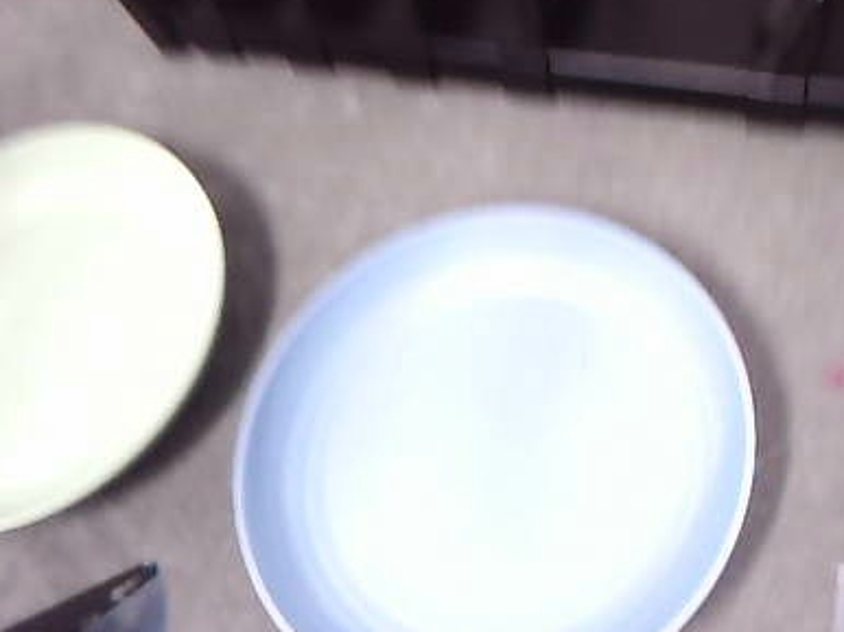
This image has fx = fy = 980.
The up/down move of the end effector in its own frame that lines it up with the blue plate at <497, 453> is 3 in down.
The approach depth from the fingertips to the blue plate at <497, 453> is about 9 in.
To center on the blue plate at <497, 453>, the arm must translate left.
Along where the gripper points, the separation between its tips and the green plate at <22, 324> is 13 in.
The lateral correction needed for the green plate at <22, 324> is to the left.
